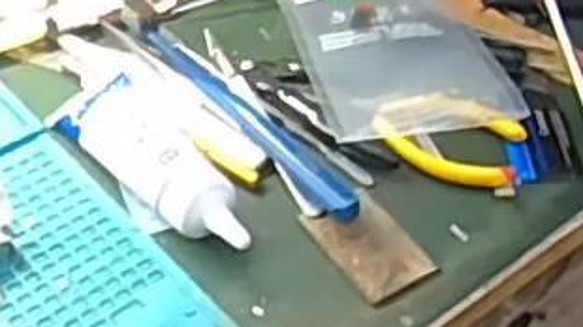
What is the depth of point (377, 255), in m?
0.47
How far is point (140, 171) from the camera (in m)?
0.48
